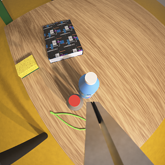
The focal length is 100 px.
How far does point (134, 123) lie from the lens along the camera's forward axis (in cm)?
37.2

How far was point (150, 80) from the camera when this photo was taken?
1.410 ft

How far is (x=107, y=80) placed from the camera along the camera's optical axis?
0.421 m

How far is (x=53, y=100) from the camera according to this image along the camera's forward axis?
0.389 meters

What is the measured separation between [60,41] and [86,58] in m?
0.139

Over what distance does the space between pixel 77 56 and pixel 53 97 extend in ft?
0.670

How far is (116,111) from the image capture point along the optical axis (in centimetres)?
38.6

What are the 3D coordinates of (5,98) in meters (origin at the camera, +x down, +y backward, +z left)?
(0.247, -1.168, 1.100)

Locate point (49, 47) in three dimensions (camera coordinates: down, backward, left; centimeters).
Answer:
(-15.3, -41.7, 14.5)

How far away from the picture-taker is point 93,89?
0.915 feet

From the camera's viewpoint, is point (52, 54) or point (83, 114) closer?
point (83, 114)

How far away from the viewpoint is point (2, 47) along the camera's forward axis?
55.50 inches

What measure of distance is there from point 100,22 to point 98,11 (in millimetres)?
122

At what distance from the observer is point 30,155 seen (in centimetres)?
97.9

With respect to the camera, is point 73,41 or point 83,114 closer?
point 83,114

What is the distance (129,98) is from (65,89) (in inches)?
10.64

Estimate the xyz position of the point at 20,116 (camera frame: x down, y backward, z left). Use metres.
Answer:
(0.457, -1.120, 0.799)

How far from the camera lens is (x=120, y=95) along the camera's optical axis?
0.405 metres

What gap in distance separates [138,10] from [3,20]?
161.3 centimetres

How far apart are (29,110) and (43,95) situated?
3.187 ft
